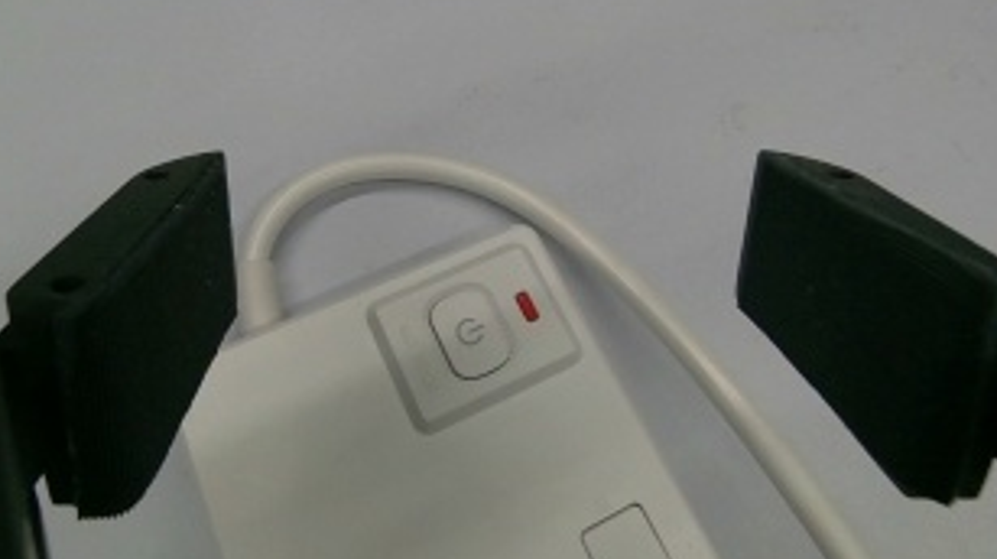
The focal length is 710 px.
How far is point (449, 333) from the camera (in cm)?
14.7
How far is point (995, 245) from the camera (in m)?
0.194
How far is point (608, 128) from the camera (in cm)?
20.3
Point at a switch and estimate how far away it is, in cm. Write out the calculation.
Pixel: (469, 326)
Endpoints: (451, 293), (490, 371)
Apparent span = √((490 - 451)² + (371 - 293)²) = 87 px
Actual span ≈ 1.8 cm
Distance = focal length × actual span / apparent span = 710 × 1.8 / 87 = 14.7 cm
